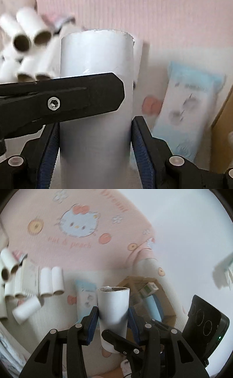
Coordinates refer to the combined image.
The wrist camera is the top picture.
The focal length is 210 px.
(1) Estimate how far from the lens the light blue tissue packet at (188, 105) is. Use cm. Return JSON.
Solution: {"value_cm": 26.6}
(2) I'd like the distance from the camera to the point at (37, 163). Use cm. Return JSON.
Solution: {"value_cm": 7.8}
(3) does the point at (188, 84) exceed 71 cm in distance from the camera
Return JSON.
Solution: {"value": false}
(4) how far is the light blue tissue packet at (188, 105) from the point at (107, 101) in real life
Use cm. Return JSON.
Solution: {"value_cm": 19.9}
